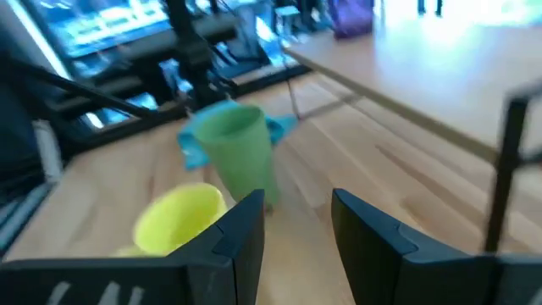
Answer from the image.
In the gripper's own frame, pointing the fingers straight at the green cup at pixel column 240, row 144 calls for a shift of 50 mm to the left and 40 mm down.
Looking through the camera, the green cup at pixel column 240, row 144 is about 298 mm away.
